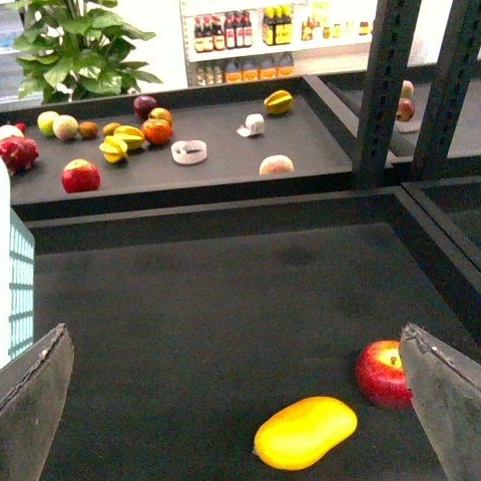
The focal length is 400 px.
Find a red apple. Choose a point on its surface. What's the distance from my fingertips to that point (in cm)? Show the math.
Where the fingertips would meet: pixel (227, 334), depth: about 10.0 cm
Red apple: pixel (385, 374), depth: about 46.1 cm
Forward = object depth - fingertip depth = 46.1 - 10.0 = 36.1 cm
Right of the fingertips: about 21.3 cm
Down from the fingertips: about 12.8 cm
Straight-line distance = sqrt(forward^2 + right^2 + down^2) = sqrt(36.1^2 + 21.3^2 + 12.8^2) = 43.8 cm
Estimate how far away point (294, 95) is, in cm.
140.2
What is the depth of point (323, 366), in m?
0.544
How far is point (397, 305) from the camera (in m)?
0.617
